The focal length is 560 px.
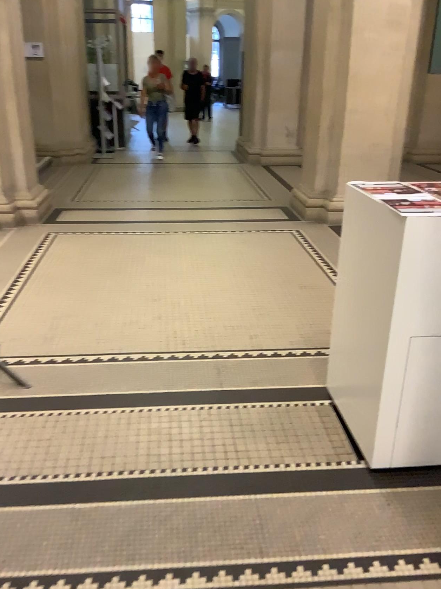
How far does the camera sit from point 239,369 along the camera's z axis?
288cm

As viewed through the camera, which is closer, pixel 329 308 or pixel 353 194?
pixel 353 194

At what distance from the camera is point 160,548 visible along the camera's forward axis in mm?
1769

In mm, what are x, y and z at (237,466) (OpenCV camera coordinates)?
(64, 665, 2159)

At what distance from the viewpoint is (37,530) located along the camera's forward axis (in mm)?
1826

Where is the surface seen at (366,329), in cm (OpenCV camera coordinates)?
(54, 13, 207)

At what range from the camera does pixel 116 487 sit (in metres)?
2.03

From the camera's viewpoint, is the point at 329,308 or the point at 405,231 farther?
the point at 329,308

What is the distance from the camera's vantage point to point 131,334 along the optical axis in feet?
10.6

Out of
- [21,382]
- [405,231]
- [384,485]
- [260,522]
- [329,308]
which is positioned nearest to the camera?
[405,231]

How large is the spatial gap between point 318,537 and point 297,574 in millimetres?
173

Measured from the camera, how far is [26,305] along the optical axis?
11.7ft

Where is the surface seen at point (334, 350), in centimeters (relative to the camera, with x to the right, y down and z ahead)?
(49, 24, 241)

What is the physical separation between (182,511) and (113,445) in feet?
1.54

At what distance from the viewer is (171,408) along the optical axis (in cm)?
254

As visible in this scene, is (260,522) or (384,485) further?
(384,485)

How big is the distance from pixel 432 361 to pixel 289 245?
3042 mm

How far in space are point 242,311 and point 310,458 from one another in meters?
1.48

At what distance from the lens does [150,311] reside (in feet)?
11.7

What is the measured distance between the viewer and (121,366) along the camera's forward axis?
2883 millimetres

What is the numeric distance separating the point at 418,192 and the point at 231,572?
4.87ft

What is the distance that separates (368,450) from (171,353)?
4.17 ft

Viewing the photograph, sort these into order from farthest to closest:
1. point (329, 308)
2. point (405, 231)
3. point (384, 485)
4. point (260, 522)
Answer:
point (329, 308), point (384, 485), point (260, 522), point (405, 231)
